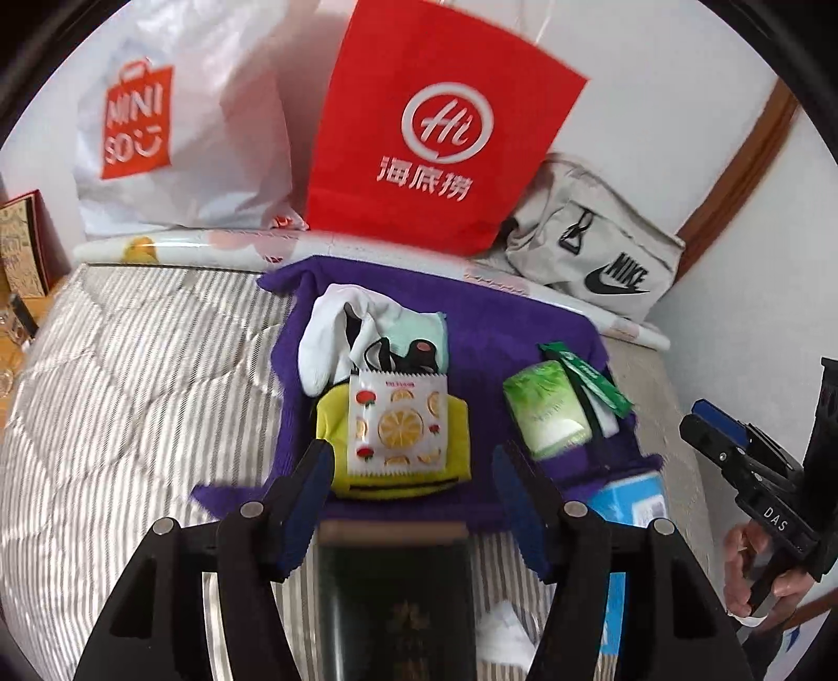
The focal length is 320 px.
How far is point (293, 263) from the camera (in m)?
0.238
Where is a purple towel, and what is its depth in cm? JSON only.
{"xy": [496, 329], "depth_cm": 32.1}
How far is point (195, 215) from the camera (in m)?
0.214
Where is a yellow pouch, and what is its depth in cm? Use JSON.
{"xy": [333, 407], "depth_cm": 18.9}
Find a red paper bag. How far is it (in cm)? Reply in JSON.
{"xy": [443, 112], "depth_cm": 22.4}
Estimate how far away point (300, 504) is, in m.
0.082
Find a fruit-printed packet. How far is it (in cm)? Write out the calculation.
Location: (397, 412)
Edge pixels: (396, 474), (399, 373)
Size in pixels = √((399 - 396)² + (474 - 373)²) = 101 px
Real size ≈ 6.2 cm
Distance = focal length × real size / size in pixels = 320 × 6.2 / 101 = 19.6 cm
